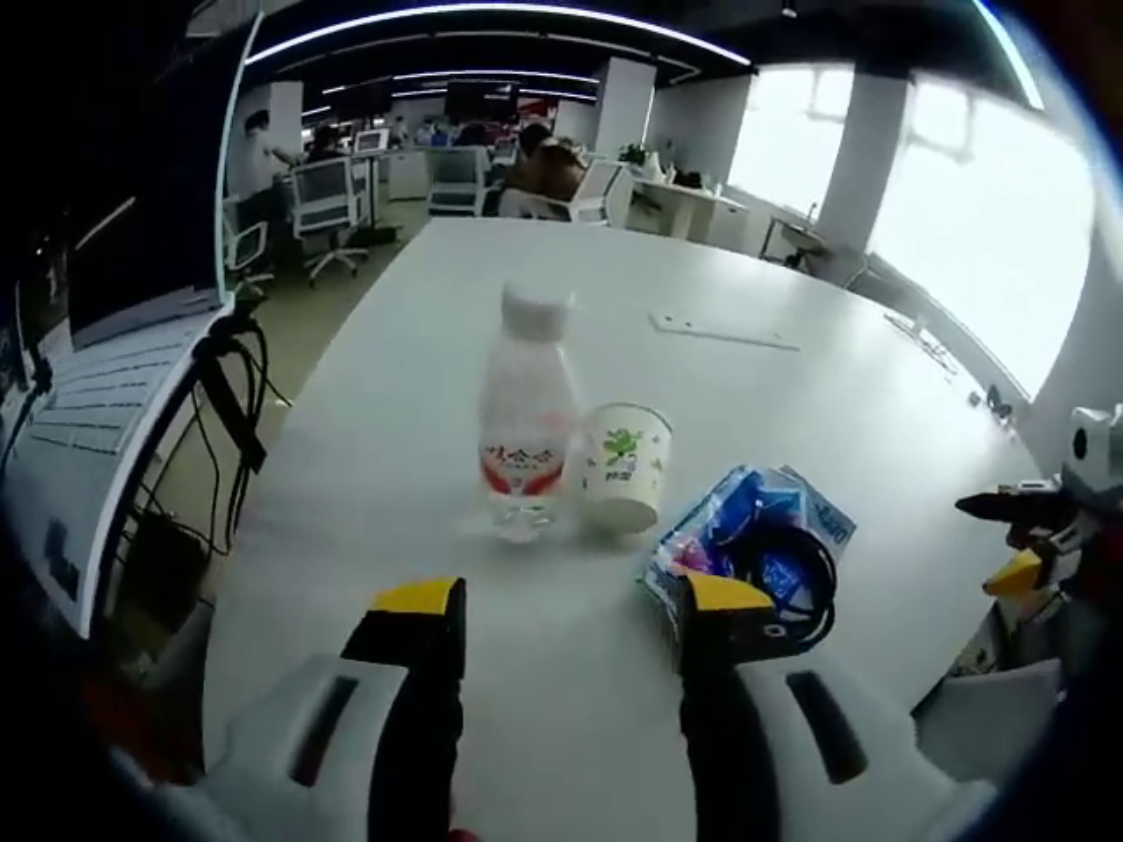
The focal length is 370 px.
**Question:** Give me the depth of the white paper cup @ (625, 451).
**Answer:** ~25.0 cm

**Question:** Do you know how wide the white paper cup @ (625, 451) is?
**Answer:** ~5.6 cm

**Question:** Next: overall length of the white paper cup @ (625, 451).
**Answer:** ~9.5 cm

